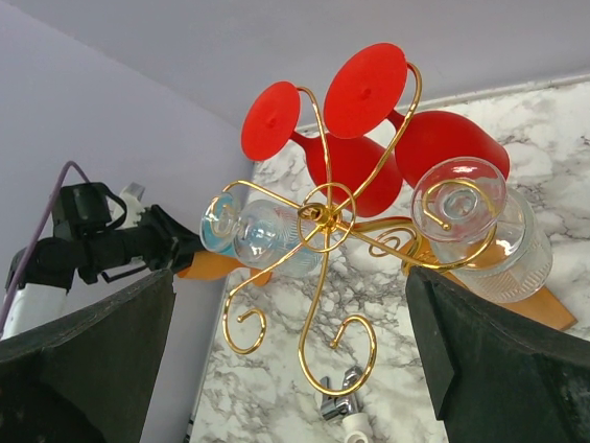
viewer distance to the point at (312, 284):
735 mm
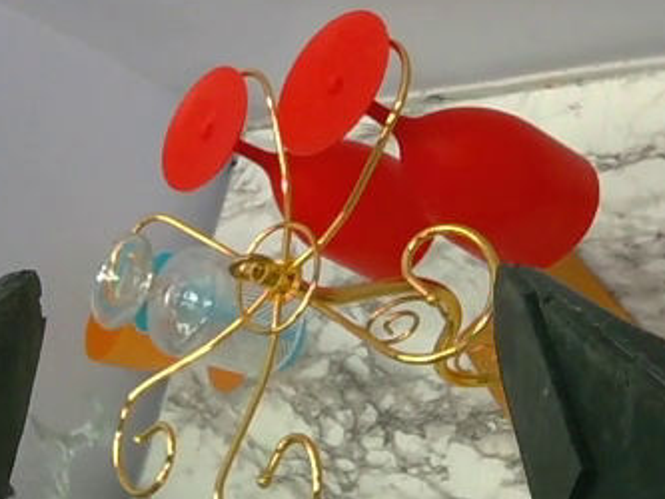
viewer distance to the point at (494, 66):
755 mm
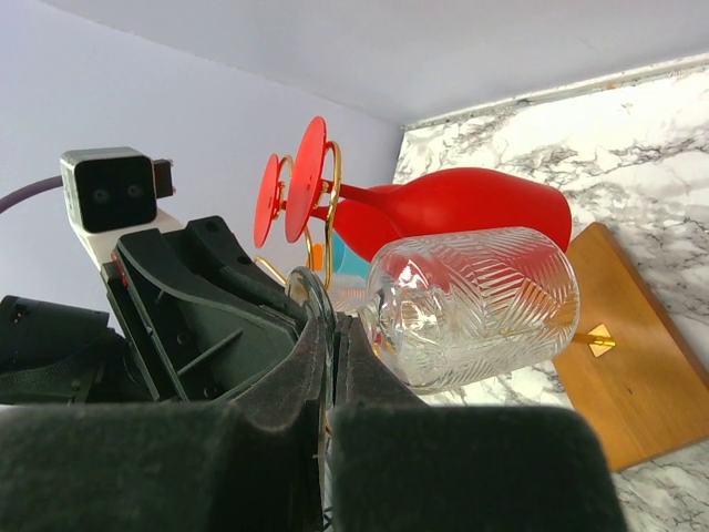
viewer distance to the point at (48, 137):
702 mm
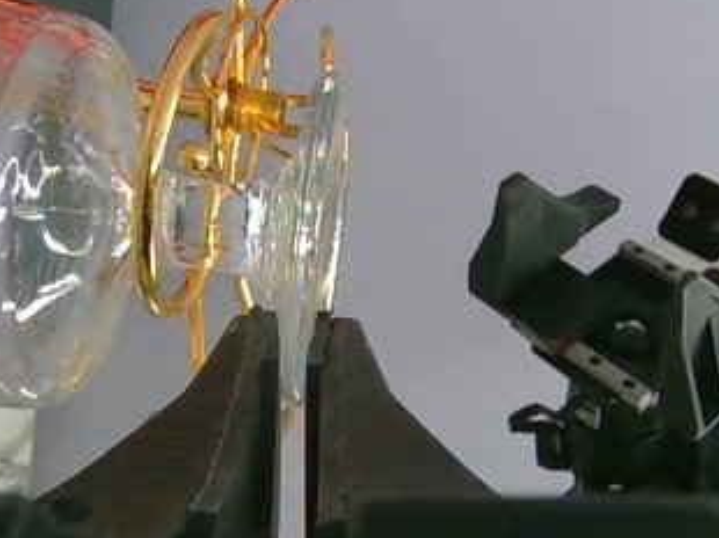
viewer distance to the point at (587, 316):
473 mm
